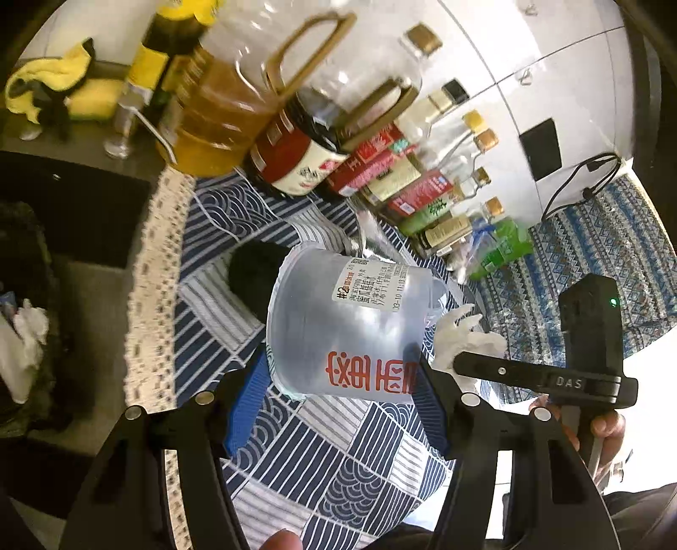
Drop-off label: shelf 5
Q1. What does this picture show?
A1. A gripper with blue pads holds a clear plastic container with red lettering above a blue and white patterned cloth, with a row of bottles behind it.

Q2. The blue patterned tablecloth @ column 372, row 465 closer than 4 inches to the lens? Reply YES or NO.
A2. NO

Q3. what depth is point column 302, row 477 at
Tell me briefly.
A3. About 7.2 inches from the camera.

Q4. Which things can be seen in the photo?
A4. A gripper, a clear plastic container, several bottles, patterned cloths, a crumpled white tissue, a yellow and black cloth, a black cable and part of a person's hand.

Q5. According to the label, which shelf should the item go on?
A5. Shelf 5

